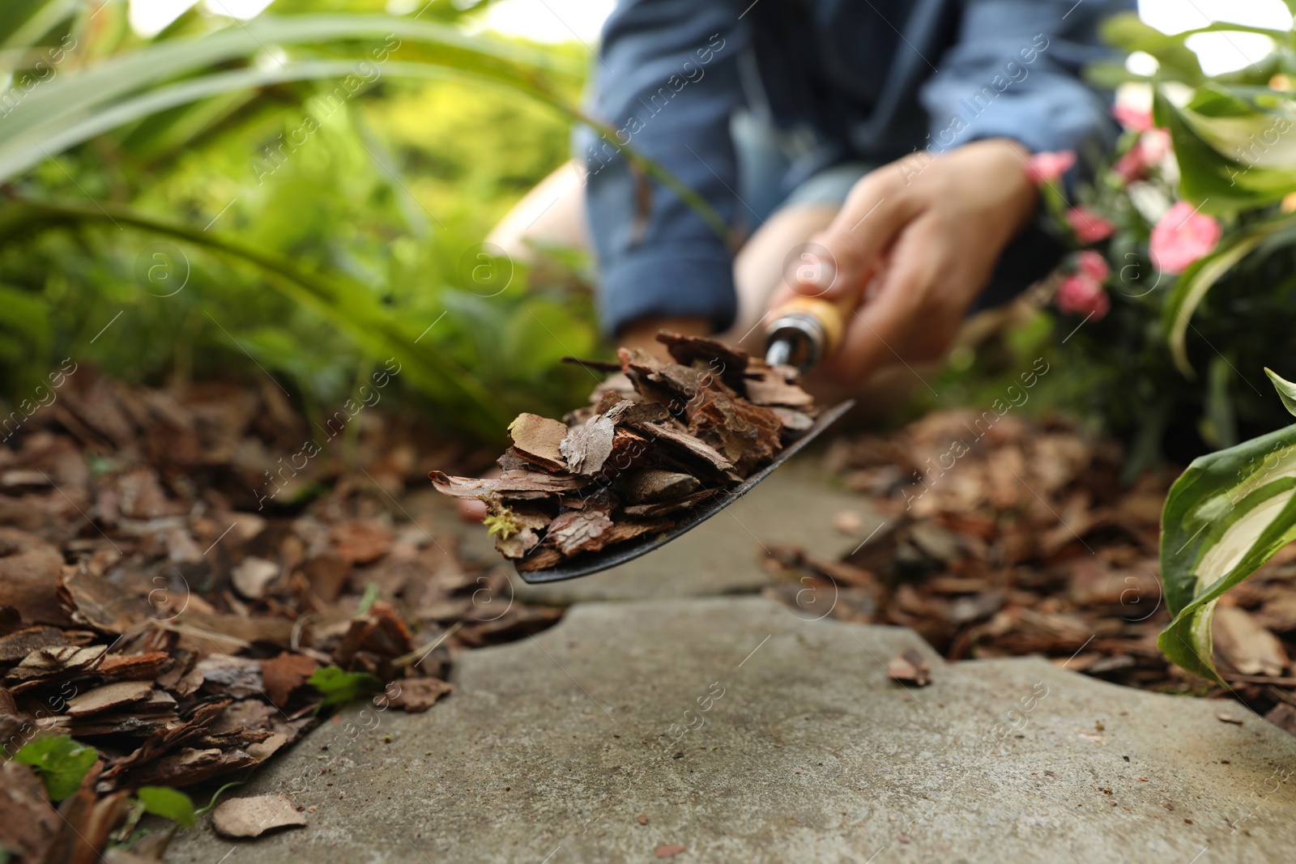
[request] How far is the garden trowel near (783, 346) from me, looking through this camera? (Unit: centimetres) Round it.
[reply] It's roughly 41 cm from the lens.
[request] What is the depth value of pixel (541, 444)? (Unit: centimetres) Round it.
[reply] Estimated at 32 cm.
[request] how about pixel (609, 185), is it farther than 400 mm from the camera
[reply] yep
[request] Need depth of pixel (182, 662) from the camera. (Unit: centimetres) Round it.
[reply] Maybe 32 cm.
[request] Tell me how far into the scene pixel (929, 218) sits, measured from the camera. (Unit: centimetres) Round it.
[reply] The depth is 47 cm.
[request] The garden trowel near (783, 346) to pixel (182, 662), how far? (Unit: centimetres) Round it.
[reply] Straight line: 25 cm.
